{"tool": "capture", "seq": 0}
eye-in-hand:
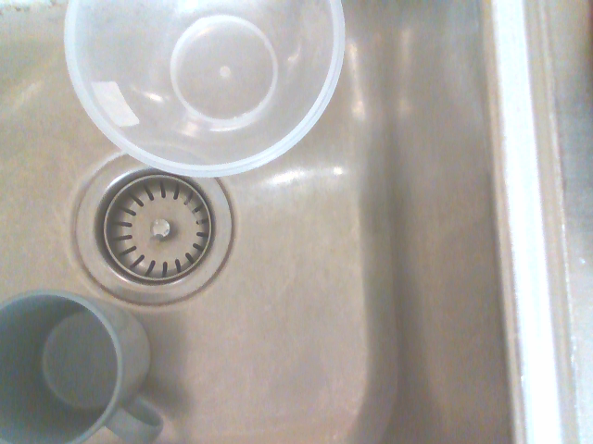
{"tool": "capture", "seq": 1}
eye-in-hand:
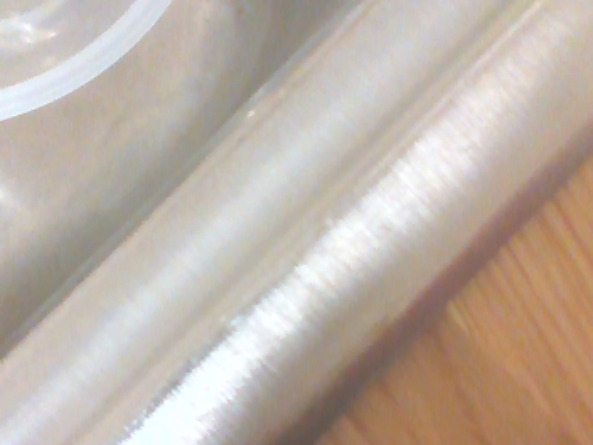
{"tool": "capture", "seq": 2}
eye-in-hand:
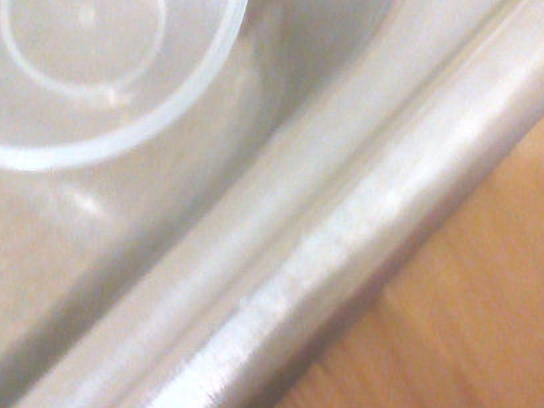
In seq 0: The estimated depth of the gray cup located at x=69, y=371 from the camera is 15.6 inches.
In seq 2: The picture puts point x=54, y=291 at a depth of 15.3 inches.
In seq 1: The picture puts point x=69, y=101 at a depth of 13.8 inches.
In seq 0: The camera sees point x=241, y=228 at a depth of 16.1 inches.
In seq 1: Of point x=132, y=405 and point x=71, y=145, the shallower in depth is point x=132, y=405.
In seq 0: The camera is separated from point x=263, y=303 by 16.0 inches.
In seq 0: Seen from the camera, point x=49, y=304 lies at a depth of 14.5 inches.
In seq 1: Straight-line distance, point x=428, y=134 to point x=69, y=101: 8.2 inches.
